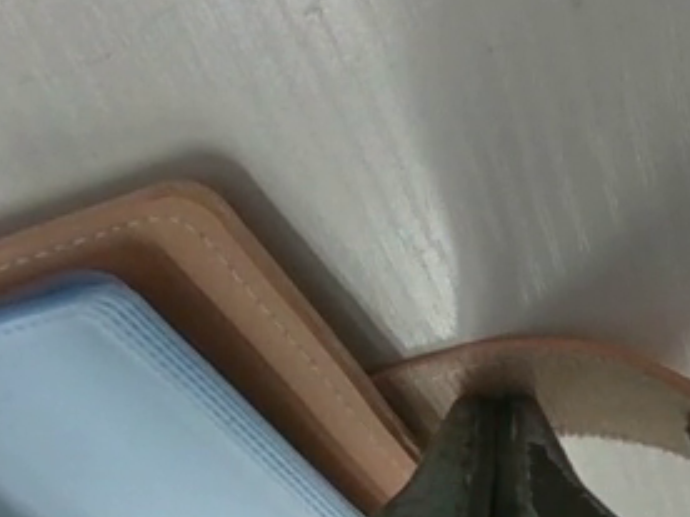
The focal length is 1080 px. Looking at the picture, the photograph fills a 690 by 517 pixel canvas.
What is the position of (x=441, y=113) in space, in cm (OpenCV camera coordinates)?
(1.0, -1.5, 11.1)

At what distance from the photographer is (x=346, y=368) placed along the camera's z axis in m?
0.137

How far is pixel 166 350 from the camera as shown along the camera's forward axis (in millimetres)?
134

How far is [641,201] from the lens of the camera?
0.378 ft

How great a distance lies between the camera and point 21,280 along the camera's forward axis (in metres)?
0.136

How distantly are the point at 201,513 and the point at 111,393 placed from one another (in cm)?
2.9

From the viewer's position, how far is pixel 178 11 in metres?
0.107

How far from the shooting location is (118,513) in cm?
16.5

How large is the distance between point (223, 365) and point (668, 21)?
0.232ft

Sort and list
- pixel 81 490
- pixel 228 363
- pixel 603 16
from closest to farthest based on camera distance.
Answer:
pixel 603 16 < pixel 228 363 < pixel 81 490

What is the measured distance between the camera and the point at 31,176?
5.05 inches

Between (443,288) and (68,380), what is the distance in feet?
0.161

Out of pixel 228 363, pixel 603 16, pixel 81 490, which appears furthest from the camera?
pixel 81 490

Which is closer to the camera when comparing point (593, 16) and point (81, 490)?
point (593, 16)

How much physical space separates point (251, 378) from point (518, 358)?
0.034m

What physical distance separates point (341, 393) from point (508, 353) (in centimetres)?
2.2

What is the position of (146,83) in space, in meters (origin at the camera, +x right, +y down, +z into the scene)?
(-0.020, -0.018, 0.115)

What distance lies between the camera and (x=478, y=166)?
0.379 feet

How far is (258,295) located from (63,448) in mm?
43

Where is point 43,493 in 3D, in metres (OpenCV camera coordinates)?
(-0.043, 0.034, 0.164)

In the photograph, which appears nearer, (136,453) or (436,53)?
(436,53)

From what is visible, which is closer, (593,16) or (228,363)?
(593,16)

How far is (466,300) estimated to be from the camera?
13.2 centimetres
